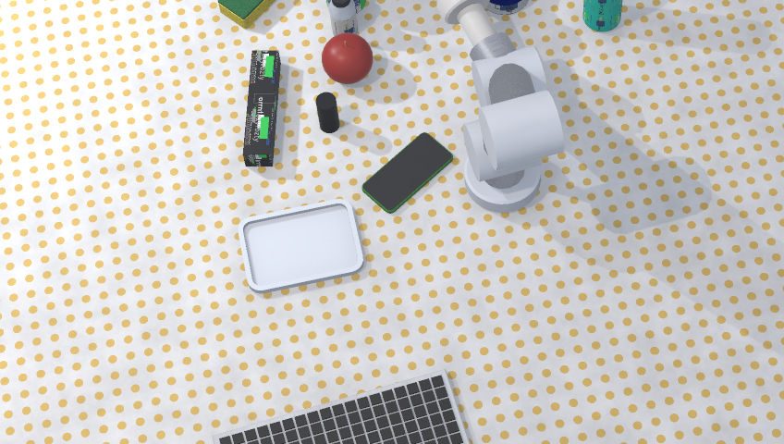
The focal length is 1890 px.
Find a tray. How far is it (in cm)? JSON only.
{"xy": [300, 246], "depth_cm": 292.0}
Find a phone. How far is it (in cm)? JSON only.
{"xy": [407, 172], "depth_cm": 296.5}
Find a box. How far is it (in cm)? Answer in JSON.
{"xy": [262, 108], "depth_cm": 300.0}
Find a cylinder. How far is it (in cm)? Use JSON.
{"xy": [327, 112], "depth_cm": 296.1}
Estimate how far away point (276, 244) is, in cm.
292.3
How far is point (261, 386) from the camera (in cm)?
281.6
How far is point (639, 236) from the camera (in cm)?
289.9
